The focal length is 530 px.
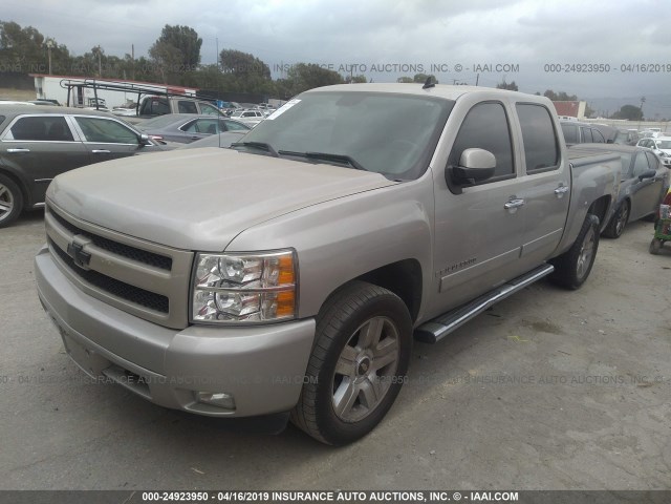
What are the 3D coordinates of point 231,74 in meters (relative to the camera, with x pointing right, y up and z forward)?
(-12.16, 20.72, 62.00)

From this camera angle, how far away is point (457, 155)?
10.9ft

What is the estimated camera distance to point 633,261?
7426 millimetres

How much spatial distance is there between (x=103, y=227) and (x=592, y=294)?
512cm

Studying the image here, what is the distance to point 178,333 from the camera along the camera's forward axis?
2.24 m

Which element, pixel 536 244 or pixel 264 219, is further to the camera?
pixel 536 244

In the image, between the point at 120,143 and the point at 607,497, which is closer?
the point at 607,497

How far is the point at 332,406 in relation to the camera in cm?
265

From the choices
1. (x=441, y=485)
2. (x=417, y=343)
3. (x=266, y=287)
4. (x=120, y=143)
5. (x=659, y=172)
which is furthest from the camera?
(x=659, y=172)

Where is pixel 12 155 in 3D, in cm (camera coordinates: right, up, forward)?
(-426, 126, 700)

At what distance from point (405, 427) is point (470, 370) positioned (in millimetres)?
966

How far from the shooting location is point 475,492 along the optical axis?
260cm

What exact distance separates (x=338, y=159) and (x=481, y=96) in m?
1.21

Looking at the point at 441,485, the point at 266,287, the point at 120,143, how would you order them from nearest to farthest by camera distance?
the point at 266,287 < the point at 441,485 < the point at 120,143

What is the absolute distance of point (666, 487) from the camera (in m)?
2.74

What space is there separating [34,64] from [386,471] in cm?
6880

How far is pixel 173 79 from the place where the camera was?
177ft

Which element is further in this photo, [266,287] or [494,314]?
[494,314]

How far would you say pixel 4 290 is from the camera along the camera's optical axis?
484 centimetres

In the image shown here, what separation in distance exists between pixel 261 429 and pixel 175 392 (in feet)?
1.45

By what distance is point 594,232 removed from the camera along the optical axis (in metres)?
5.74

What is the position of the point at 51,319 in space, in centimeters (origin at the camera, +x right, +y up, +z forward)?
(-157, -37, 295)

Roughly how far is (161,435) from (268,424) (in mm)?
801
